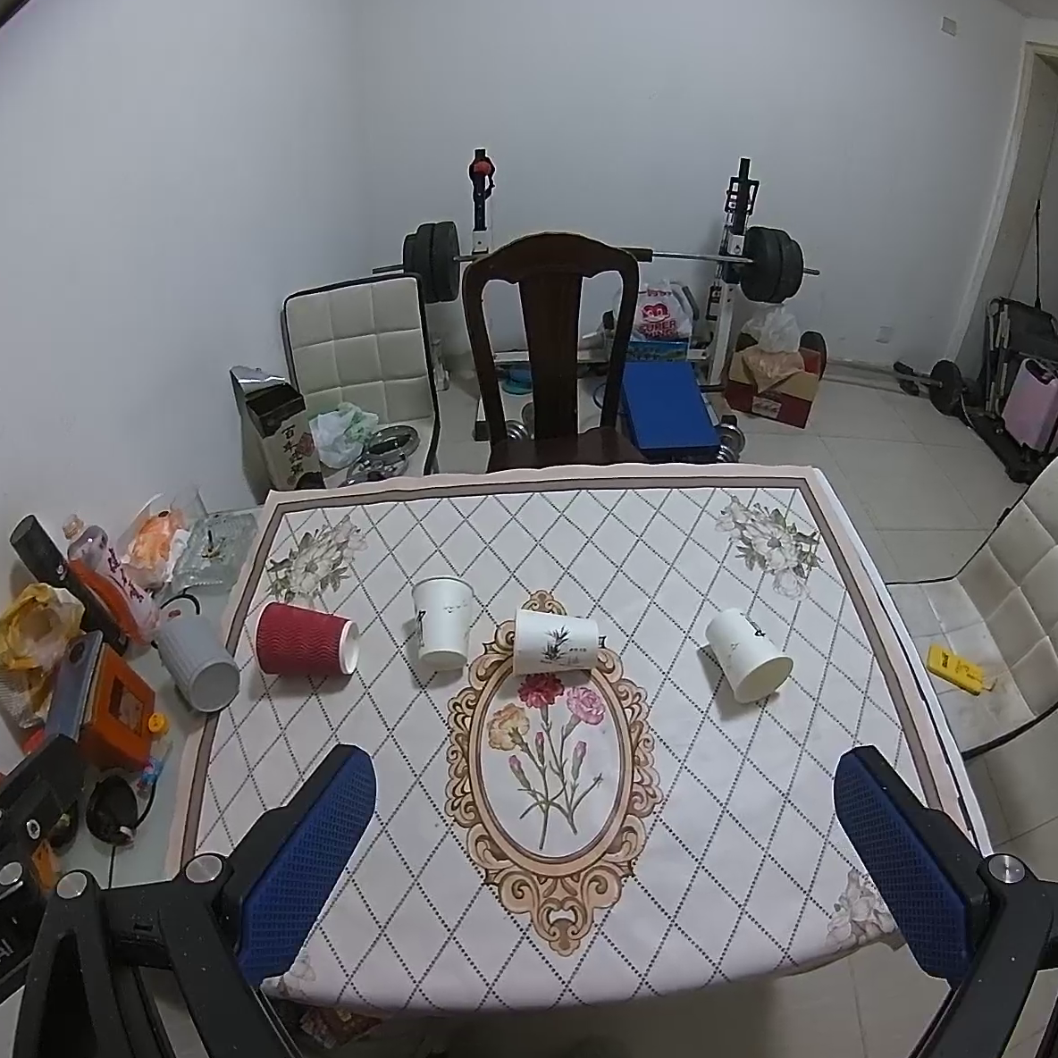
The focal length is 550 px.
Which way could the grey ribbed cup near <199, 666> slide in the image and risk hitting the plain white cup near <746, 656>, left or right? right
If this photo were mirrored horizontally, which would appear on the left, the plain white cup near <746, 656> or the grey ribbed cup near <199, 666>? the plain white cup
